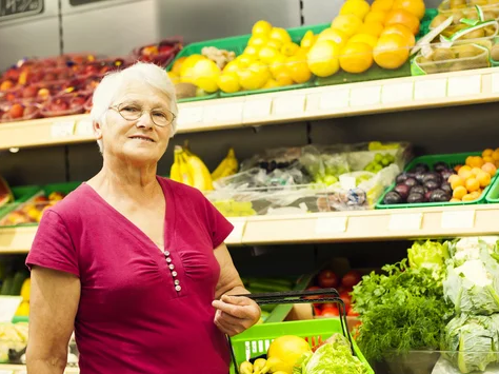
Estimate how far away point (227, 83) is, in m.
3.119
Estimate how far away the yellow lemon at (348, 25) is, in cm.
309.2
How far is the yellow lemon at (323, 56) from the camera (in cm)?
290.6
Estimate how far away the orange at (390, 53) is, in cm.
278.9
